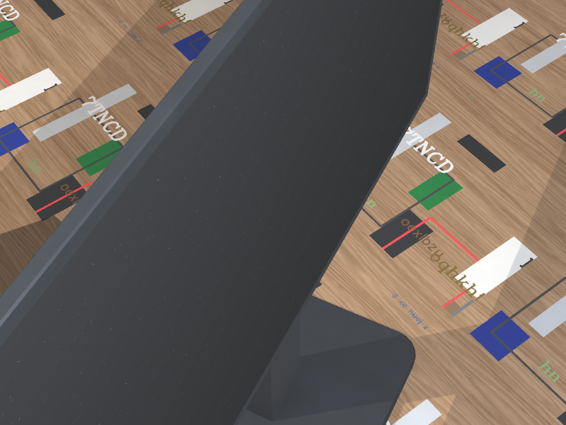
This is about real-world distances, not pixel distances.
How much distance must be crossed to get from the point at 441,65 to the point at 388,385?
0.446 metres

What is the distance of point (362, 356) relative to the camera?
0.885 meters

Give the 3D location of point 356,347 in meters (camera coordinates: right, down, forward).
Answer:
(0.069, 0.126, 0.891)

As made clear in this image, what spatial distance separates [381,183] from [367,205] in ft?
0.115

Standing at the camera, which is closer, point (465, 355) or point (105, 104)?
point (465, 355)

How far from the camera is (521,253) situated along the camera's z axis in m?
0.970

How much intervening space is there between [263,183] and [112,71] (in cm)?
63.7

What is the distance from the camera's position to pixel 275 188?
1.895ft

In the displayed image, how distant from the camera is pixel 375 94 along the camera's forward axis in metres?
0.721

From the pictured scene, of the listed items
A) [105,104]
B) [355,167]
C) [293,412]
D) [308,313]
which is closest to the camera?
[355,167]

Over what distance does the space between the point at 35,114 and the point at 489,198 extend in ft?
1.714

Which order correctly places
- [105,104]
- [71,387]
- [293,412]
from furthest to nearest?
[105,104] > [293,412] > [71,387]

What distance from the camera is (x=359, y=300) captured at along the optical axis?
936 millimetres

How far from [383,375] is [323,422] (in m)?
0.074

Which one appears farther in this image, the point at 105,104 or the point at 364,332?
the point at 105,104

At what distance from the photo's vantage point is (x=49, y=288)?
364 millimetres

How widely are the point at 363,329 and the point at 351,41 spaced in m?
0.367

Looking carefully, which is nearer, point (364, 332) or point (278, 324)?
point (278, 324)

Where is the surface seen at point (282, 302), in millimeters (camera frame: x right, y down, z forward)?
(0, 66, 691)

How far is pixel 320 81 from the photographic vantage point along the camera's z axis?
1.911ft

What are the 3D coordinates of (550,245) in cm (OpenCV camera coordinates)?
(27.5, 3.4, 97.7)

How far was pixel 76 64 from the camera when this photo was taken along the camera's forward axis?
1148 mm

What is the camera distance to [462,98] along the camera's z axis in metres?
1.110
